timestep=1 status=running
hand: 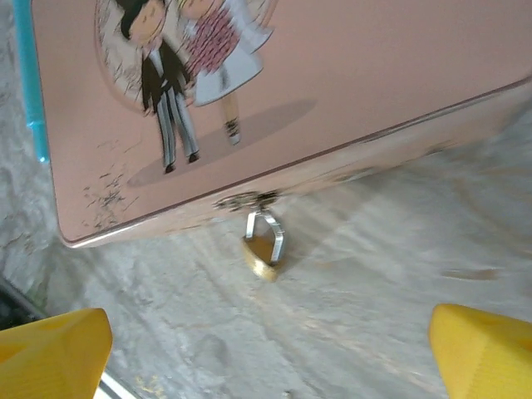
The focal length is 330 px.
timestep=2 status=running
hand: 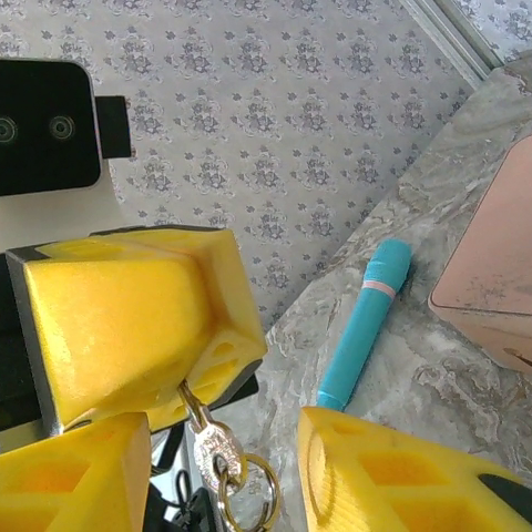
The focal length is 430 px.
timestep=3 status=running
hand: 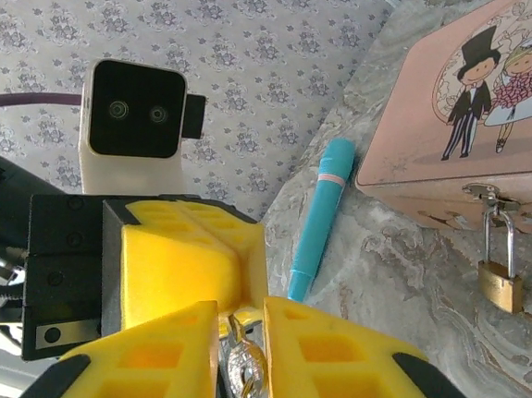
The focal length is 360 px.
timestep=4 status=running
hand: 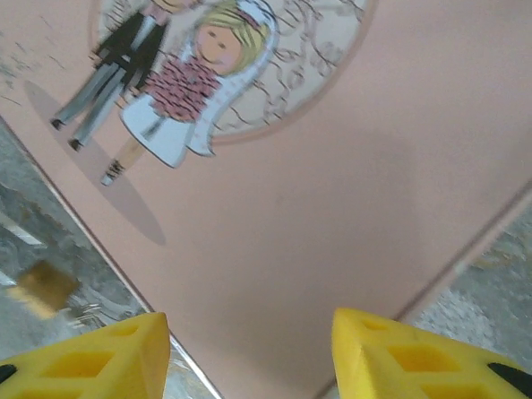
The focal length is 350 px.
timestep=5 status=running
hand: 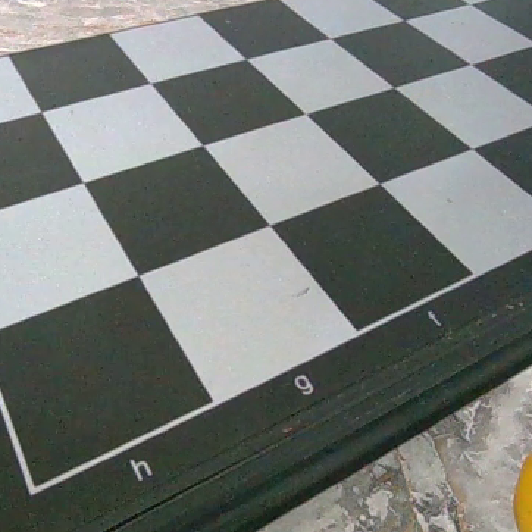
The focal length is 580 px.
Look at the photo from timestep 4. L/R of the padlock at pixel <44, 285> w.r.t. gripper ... Left.
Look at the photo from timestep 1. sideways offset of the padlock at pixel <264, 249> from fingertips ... Left 0.2 cm.
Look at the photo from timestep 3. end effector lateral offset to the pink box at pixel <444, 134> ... Right 15.7 cm.
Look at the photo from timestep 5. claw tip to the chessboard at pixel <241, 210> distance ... 8.7 cm.
